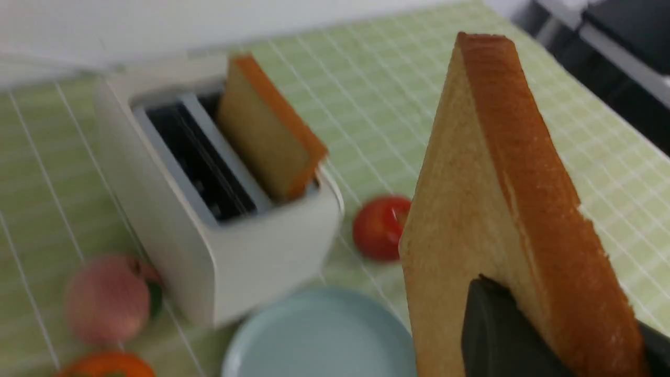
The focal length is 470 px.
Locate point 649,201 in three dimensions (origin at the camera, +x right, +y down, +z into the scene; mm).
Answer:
(445, 11, 678)

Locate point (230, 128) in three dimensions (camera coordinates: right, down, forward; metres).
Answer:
(-0.087, -0.054, 0.381)

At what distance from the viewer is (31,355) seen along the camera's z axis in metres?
0.384

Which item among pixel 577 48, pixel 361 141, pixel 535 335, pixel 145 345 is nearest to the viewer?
pixel 535 335

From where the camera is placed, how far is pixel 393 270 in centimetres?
51.3

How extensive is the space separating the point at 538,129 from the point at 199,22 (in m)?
0.610

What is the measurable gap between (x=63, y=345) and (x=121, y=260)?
9.3cm

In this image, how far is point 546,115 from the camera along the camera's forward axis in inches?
28.88

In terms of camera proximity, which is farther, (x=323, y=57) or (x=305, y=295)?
(x=323, y=57)

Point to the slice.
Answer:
[470, 209]

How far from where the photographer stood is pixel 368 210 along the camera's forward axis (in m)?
0.479

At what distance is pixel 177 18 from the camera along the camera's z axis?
0.613 metres

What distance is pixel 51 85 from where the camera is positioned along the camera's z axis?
546 mm

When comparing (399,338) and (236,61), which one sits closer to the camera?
(236,61)

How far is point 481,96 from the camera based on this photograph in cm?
12.1

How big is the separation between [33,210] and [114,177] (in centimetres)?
9.6

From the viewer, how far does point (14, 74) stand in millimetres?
541

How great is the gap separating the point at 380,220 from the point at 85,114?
352 millimetres
